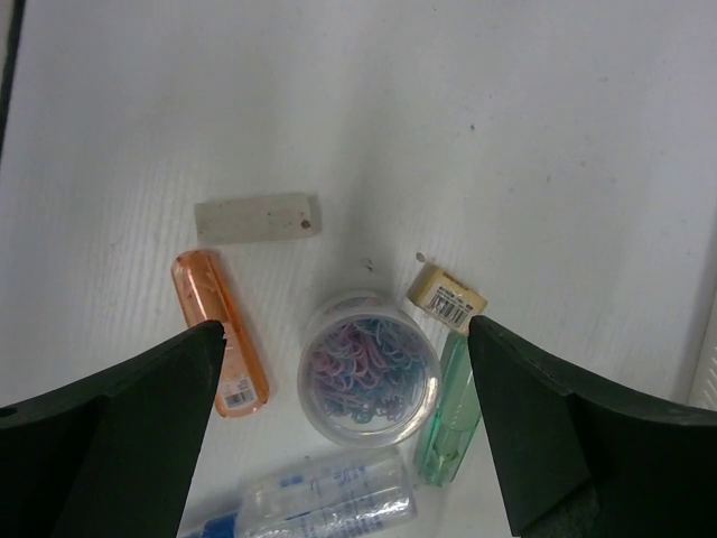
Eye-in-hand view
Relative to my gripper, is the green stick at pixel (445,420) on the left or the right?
right
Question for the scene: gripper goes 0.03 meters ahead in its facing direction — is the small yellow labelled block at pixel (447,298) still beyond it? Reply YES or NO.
YES
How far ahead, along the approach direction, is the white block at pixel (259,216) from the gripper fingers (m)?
0.074
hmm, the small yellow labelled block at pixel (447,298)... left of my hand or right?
right
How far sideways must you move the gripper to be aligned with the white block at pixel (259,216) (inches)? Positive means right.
-1.7
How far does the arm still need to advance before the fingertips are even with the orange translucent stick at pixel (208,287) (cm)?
5.1
